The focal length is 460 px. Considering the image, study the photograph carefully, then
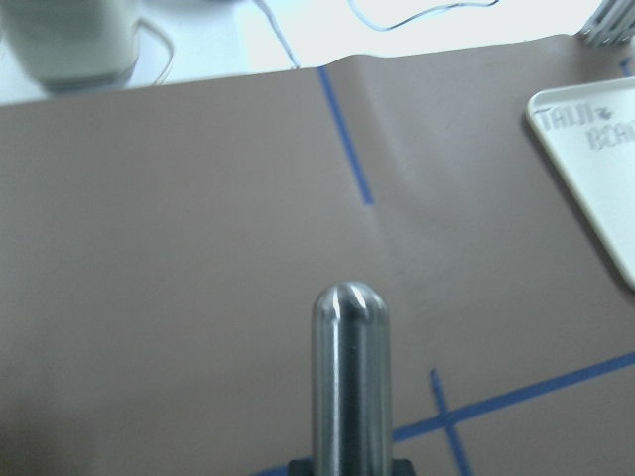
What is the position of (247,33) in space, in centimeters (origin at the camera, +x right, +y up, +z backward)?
(-10.7, 31.7, -70.3)

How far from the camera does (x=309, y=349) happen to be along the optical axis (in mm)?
381

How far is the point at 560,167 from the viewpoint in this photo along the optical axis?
50.2 centimetres

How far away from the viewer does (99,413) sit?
34.4cm

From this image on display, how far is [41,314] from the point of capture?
372 millimetres

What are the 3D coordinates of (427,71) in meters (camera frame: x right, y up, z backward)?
(0.130, 0.202, -0.552)

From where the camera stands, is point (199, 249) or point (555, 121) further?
point (555, 121)

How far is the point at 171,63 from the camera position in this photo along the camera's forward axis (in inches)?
25.84

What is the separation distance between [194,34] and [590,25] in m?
0.547

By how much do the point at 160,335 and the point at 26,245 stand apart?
5.72 inches

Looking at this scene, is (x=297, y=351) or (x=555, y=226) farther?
(x=555, y=226)

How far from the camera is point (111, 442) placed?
1.101ft

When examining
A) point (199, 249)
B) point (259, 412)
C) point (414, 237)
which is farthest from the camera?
point (414, 237)

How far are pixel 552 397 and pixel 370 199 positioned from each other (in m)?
0.237

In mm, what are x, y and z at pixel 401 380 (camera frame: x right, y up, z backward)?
(69, -115, -381)

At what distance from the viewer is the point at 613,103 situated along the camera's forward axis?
0.565m

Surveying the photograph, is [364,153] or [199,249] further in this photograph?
[364,153]

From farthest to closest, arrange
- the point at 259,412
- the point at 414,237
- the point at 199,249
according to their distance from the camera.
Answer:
the point at 414,237
the point at 199,249
the point at 259,412

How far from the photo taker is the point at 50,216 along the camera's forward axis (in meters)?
0.412

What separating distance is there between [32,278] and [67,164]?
0.386 feet

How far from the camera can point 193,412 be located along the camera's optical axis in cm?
35.1

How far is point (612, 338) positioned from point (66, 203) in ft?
1.682

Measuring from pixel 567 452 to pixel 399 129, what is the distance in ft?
1.120
